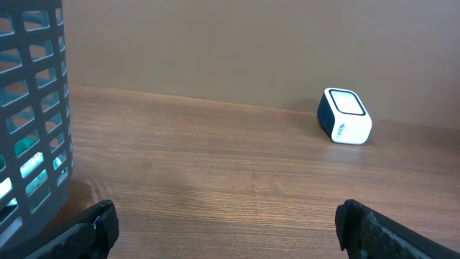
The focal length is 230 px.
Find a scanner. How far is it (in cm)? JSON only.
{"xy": [344, 116], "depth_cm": 49.9}
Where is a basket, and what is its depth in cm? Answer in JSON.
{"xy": [32, 122], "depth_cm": 20.7}
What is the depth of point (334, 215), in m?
0.334
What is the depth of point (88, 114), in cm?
47.2
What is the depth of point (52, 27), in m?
0.204
